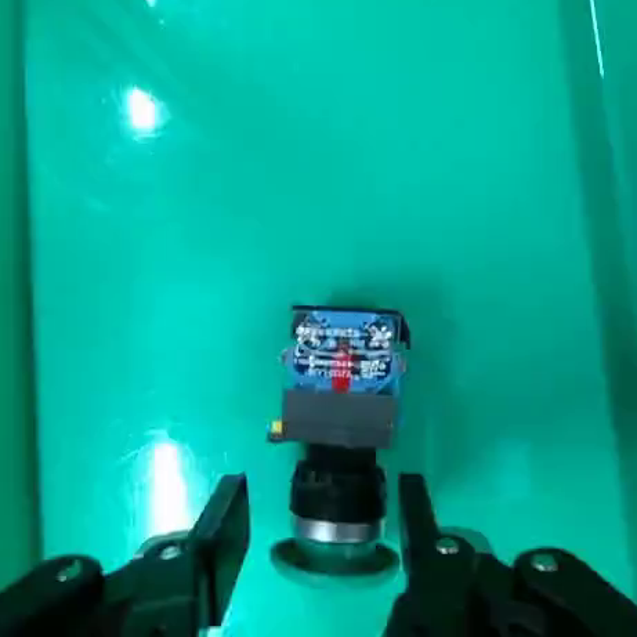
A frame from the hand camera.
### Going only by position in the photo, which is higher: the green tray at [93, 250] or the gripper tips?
In the photo, the green tray at [93, 250] appears higher than the gripper tips.

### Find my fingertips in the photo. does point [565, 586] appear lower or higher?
Point [565, 586] is lower in the photo.

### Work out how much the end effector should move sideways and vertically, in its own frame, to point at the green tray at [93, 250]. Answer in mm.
It's 88mm left and 70mm up in the gripper's frame.

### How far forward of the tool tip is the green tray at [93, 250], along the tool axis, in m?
Approx. 0.049m.

